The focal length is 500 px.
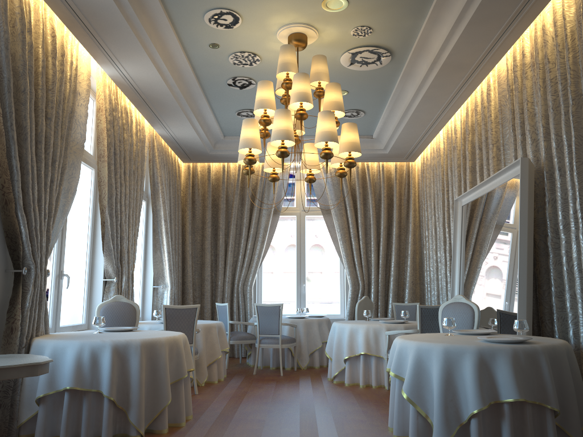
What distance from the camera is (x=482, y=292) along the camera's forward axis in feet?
20.3

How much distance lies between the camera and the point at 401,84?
736 centimetres

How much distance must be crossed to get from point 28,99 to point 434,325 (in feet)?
17.2

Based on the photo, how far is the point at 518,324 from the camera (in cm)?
434

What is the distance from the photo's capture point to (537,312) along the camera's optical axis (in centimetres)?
547

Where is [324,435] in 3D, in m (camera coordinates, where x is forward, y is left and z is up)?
(4.42, -0.29, -1.90)

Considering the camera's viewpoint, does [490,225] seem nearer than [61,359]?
No

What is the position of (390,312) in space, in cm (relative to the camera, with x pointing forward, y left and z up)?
(1019, -199, -189)

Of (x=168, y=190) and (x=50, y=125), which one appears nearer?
(x=50, y=125)

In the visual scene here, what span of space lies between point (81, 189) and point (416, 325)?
5088 mm

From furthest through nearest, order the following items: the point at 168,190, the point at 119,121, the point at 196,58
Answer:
1. the point at 168,190
2. the point at 119,121
3. the point at 196,58

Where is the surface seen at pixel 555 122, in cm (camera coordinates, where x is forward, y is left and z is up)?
(509, -267, 97)

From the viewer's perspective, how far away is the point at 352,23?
5810mm

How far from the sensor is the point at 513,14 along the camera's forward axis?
5.15m

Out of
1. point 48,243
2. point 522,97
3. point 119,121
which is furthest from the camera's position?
point 119,121

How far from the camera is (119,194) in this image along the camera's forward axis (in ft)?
23.2

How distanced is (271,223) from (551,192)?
21.0 feet

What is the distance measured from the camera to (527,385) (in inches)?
149

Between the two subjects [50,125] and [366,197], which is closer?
[50,125]

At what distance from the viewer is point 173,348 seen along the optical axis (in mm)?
4792

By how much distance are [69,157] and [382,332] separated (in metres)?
4.54

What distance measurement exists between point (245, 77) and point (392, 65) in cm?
207

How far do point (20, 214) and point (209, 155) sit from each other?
19.3ft
